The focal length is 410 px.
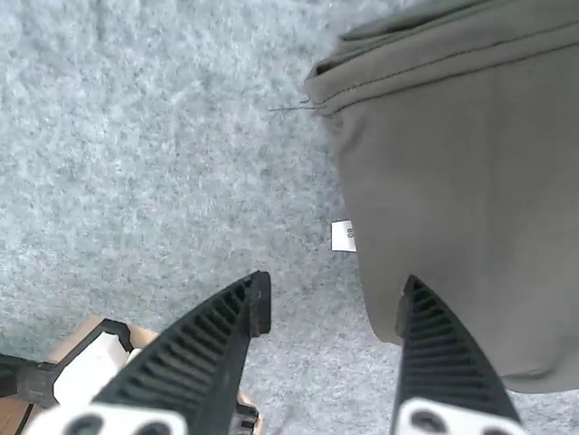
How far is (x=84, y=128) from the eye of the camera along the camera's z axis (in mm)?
198

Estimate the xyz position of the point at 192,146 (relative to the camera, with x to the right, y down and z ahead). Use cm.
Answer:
(-5.2, -3.5, 20.0)

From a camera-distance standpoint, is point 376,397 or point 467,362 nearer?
point 467,362

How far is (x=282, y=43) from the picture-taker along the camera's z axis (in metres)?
0.178

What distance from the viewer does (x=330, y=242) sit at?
22.2 centimetres

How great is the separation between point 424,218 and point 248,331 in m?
0.097

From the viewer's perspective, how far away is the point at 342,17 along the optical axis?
173 mm

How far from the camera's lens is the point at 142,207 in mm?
216

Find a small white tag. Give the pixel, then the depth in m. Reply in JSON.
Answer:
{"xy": [343, 236], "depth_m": 0.196}

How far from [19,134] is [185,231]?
0.092 meters

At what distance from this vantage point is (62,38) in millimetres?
180

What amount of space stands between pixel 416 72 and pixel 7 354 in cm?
30.1

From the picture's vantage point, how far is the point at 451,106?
0.157 meters

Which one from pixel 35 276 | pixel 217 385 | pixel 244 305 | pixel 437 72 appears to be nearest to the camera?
pixel 217 385

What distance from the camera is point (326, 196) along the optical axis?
21.0cm

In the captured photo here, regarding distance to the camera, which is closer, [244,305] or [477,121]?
[244,305]

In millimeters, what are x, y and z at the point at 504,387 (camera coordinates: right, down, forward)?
(43, 35, 85)

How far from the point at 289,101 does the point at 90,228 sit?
0.130 metres
